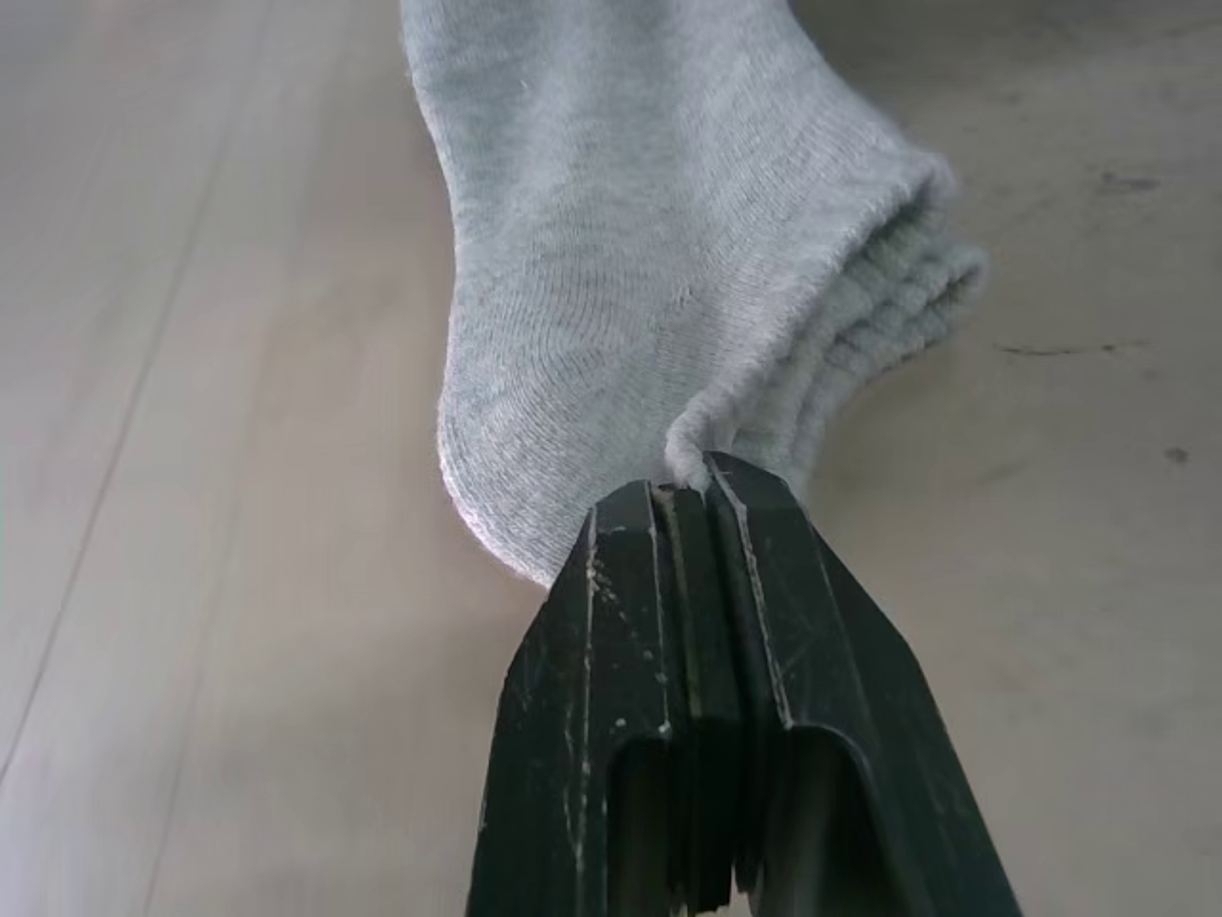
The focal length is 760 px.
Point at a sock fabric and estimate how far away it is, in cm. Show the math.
Pixel: (701, 247)
Endpoints: (455, 294), (970, 250)
Apparent size = sqrt((970 - 455)^2 + (294 - 250)^2) = 517 px
Real size ≈ 8.7 cm
Distance from the camera = focal length * real size / apparent size = 760 * 8.7 / 517 = 12.8 cm
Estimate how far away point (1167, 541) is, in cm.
9.4
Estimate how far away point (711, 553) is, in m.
0.077
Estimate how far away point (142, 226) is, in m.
0.216
